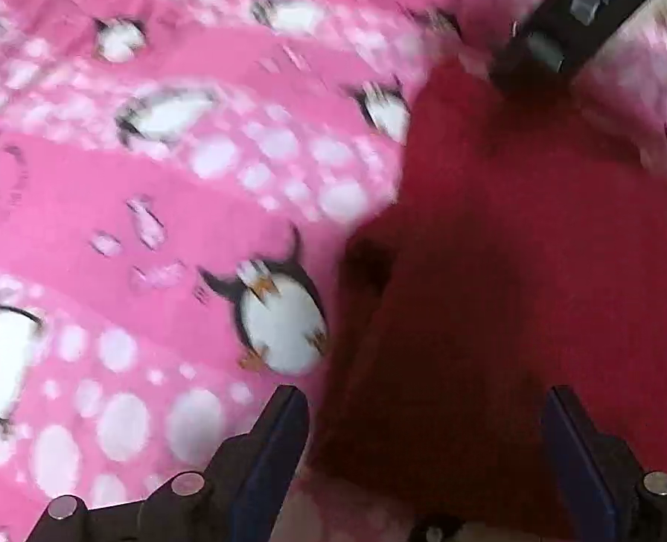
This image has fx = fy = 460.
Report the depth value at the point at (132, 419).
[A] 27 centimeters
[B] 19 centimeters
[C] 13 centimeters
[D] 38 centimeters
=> [C]
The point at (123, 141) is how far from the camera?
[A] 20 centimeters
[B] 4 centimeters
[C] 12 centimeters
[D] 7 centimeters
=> [A]
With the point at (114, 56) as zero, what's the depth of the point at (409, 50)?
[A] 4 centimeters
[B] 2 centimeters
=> [A]
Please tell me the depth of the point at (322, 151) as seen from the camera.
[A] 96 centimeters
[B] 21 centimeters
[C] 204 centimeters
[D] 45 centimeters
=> [B]
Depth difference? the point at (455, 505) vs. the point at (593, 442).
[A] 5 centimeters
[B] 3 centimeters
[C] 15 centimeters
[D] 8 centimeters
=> [A]
